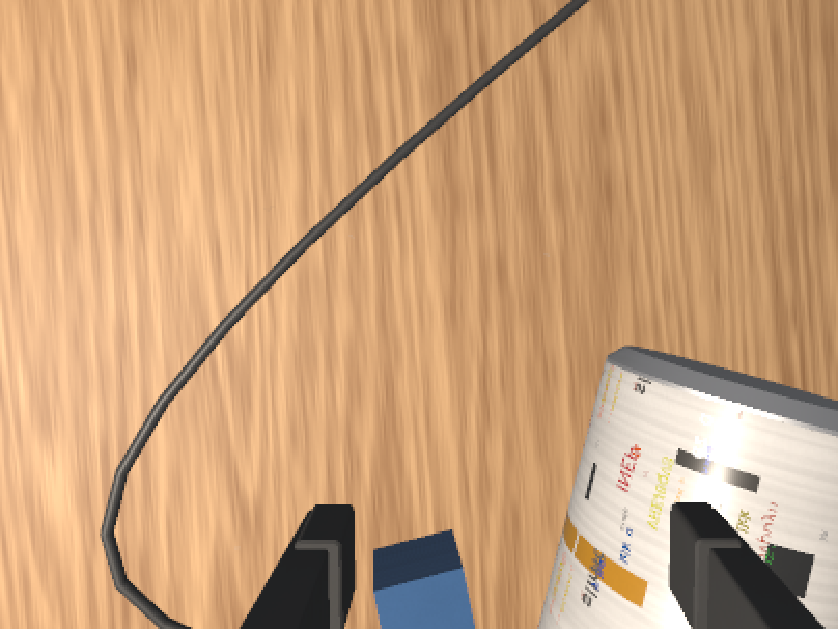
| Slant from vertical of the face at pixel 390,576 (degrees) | 1° |
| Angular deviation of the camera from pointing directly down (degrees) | 7° |
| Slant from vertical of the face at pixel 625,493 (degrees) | 24° |
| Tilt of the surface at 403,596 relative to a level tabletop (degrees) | 1° |
